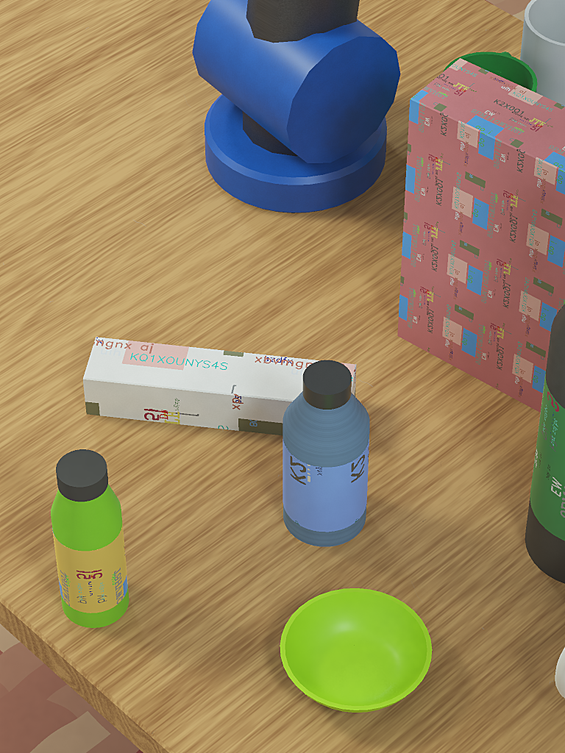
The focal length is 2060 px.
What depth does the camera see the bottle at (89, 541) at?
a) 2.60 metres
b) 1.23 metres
b
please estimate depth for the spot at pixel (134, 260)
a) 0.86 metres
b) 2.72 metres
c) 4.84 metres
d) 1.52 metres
d
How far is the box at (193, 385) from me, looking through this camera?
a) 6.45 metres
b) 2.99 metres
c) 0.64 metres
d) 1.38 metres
d
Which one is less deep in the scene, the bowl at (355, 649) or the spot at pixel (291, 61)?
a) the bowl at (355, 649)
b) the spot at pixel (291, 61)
a
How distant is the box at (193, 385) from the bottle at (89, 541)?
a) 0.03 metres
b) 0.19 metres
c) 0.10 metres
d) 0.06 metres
b
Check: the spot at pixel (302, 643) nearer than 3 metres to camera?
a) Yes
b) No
a
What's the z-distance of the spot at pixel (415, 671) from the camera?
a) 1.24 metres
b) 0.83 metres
a
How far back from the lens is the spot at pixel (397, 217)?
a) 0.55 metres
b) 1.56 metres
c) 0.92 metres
b
